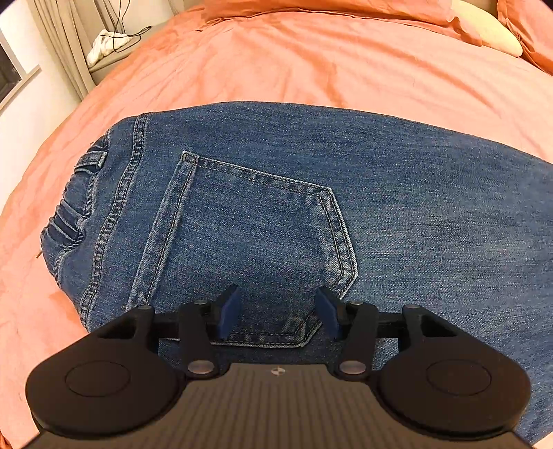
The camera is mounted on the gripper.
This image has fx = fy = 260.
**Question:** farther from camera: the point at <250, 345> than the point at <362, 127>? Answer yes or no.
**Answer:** No.

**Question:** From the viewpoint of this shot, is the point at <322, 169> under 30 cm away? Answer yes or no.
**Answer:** Yes.

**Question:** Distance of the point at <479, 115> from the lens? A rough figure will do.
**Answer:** Approximately 20 cm.

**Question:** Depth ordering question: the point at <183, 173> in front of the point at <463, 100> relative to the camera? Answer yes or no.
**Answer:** Yes.

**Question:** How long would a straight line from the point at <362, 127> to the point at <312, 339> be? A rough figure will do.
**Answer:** Approximately 15 cm.

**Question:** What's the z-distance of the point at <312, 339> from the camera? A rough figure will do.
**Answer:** Approximately 13 cm.

